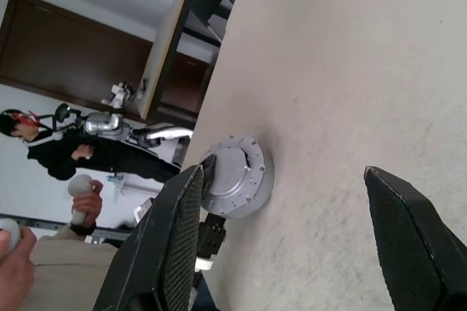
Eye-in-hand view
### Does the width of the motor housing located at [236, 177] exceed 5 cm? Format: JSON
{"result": true}

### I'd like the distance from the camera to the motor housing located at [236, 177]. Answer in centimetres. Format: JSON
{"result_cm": 35.2}

